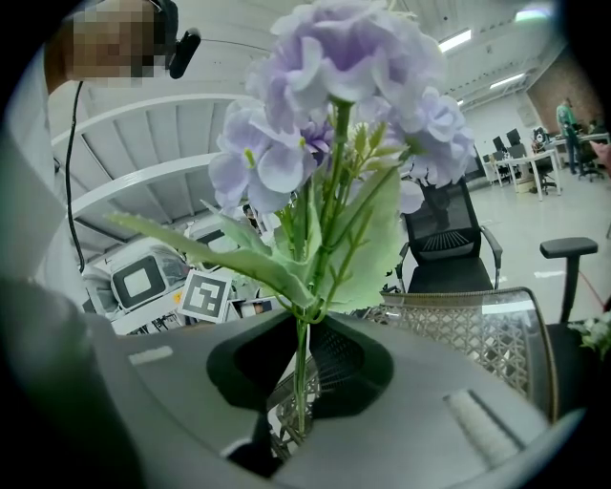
So which is further, the spot at pixel [417, 287] or the spot at pixel [180, 197]?

the spot at pixel [417, 287]

So which is further, the spot at pixel [208, 127] or the spot at pixel [429, 314]?

the spot at pixel [208, 127]

So which is further, the spot at pixel [176, 209] or the spot at pixel [202, 158]?

the spot at pixel [176, 209]

What's the z-distance of the spot at pixel [217, 121] from the camera?

66.3 centimeters

what's the real distance the spot at pixel [202, 158] to the spot at pixel [176, 209]

45.7 centimeters

need distance the spot at pixel [180, 197] to the spot at pixel [417, 287]

143.7 centimeters

